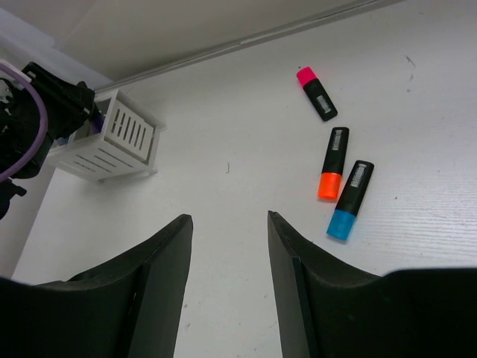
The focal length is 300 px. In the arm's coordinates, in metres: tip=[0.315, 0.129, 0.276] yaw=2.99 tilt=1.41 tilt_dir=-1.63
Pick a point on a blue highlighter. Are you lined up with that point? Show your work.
Blue highlighter: at (350, 199)
Going straight down, the gripper lands at: (340, 290)
Offset right in the picture ~ 0.034 m
Offset up in the picture ~ 0.101 m
Picture right, in the arm's axes = (cos(yaw), sin(yaw)) = (cos(2.99), sin(2.99)) = (-0.989, 0.151)
Picture up, in the arm's axes = (-sin(yaw), cos(yaw)) = (-0.151, -0.989)
Move = offset right * picture right + offset up * picture up = 0.034 * (-0.989, 0.151) + 0.101 * (-0.151, -0.989) = (-0.049, -0.095) m
Target = tip + move = (0.315, 0.129) + (-0.049, -0.095) = (0.266, 0.034) m
Length of the move = sqrt((-0.049)**2 + (-0.095)**2) = 0.107 m
Lined up (within 0.02 m)? 0.107 >= 0.02, so no
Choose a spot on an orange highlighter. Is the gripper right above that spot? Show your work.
Orange highlighter: at (334, 162)
Going straight down, the gripper lands at: (340, 290)
Offset right in the picture ~ 0.024 m (measured parallel to the ground, though from here the point appears left of the landing spot)
Offset up in the picture ~ 0.156 m
Picture right, in the arm's axes = (cos(yaw), sin(yaw)) = (cos(2.99), sin(2.99)) = (-0.989, 0.151)
Picture up, in the arm's axes = (-sin(yaw), cos(yaw)) = (-0.151, -0.989)
Move = offset right * picture right + offset up * picture up = 0.024 * (-0.989, 0.151) + 0.156 * (-0.151, -0.989) = (-0.047, -0.151) m
Target = tip + move = (0.315, 0.129) + (-0.047, -0.151) = (0.268, -0.022) m
Length of the move = sqrt((-0.047)**2 + (-0.151)**2) = 0.158 m
Lined up (within 0.02 m)? 0.158 >= 0.02, so no
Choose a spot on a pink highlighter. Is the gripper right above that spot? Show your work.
Pink highlighter: at (317, 93)
Going straight down, the gripper lands at: (340, 290)
Offset right in the picture ~ 0.019 m (measured parallel to the ground, though from here the point appears left of the landing spot)
Offset up in the picture ~ 0.278 m
Picture right, in the arm's axes = (cos(yaw), sin(yaw)) = (cos(2.99), sin(2.99)) = (-0.989, 0.151)
Picture up, in the arm's axes = (-sin(yaw), cos(yaw)) = (-0.151, -0.989)
Move = offset right * picture right + offset up * picture up = 0.019 * (-0.989, 0.151) + 0.278 * (-0.151, -0.989) = (-0.061, -0.272) m
Target = tip + move = (0.315, 0.129) + (-0.061, -0.272) = (0.254, -0.143) m
Length of the move = sqrt((-0.061)**2 + (-0.272)**2) = 0.279 m
Lined up (within 0.02 m)? 0.279 >= 0.02, so no
